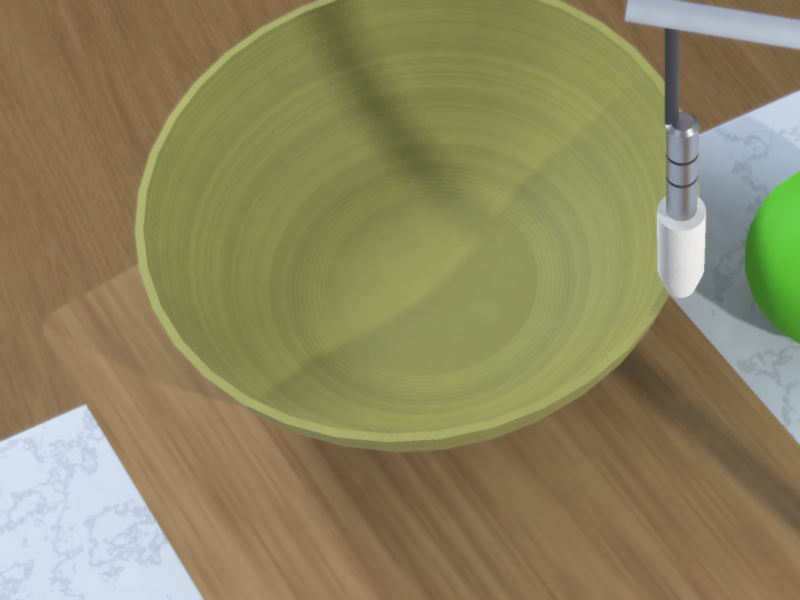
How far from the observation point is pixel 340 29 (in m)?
0.693

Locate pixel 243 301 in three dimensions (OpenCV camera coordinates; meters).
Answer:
(-0.057, 0.001, 0.671)

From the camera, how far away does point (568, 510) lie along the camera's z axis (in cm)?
63.0

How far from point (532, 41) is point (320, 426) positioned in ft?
0.605

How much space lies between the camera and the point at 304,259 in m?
0.692

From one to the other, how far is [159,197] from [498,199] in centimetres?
13.1

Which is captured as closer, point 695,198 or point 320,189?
point 695,198

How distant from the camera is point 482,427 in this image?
0.580 m

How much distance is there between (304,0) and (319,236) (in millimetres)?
939

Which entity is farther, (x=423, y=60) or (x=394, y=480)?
(x=423, y=60)

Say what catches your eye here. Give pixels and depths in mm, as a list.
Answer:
- plug (681, 211): 372 mm

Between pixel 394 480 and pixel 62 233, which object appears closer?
pixel 394 480

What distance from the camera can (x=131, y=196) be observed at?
1.511 m

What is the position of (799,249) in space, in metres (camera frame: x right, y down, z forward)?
(0.132, -0.017, 0.606)

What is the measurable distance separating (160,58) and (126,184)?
13.5cm

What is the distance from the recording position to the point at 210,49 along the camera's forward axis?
158.7cm

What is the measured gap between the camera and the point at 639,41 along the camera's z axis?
60.37 inches

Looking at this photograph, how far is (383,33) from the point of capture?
69.6 cm
